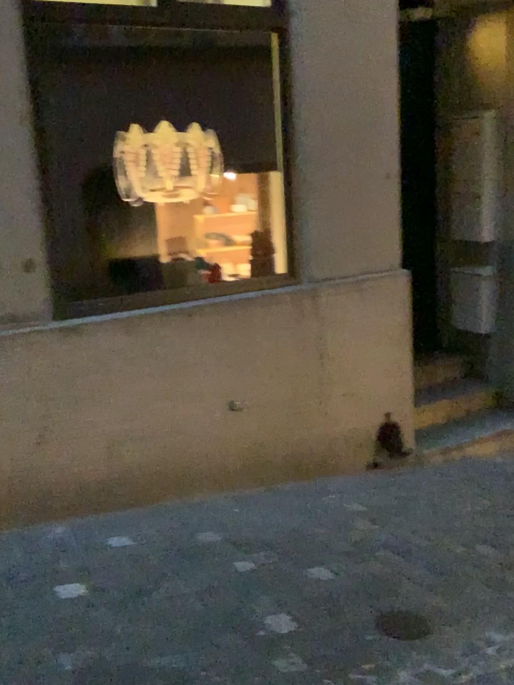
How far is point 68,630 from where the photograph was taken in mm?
2727

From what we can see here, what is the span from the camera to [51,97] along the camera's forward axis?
10.9 ft

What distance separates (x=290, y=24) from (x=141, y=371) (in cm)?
170

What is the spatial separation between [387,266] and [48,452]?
1884 millimetres

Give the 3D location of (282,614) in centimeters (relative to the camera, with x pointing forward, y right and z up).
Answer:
(291, 9, -92)

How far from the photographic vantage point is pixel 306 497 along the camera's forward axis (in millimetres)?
4037

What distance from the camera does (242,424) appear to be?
4.00m

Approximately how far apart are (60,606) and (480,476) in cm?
239

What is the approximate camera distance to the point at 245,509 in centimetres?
386

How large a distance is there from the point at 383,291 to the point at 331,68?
3.67 feet

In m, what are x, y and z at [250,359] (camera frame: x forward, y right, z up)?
(3.97, -0.03, -0.08)

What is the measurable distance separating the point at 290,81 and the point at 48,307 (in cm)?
150

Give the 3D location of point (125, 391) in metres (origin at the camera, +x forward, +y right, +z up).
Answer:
(3.67, -0.56, -0.21)

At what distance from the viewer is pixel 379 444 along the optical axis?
4.45 metres

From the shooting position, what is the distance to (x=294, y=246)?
13.2 feet

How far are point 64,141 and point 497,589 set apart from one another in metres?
2.39

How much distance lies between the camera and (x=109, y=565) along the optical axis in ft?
10.5

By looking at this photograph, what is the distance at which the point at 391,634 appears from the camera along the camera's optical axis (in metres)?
2.81
